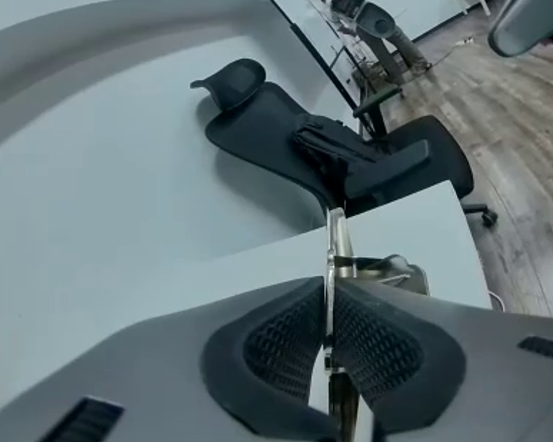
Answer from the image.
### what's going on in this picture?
a gripper with dark textured finger pads is closed around a shiny metallic item near a white surface, with a black office chair and a wood-look floor beyond it.

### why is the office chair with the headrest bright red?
it's not red, it's black.

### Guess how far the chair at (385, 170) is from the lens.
In this image, the depth of the chair at (385, 170) is roughly 48.3 cm.

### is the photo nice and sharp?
not really, it's a bit soft and grainy, though it's bright enough to make things out.

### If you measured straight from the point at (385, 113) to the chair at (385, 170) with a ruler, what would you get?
Measured in 3D, the distance from the point at (385, 113) to the chair at (385, 170) is 211.0 cm.

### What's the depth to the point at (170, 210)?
The point at (170, 210) sits 62.2 cm from the camera.

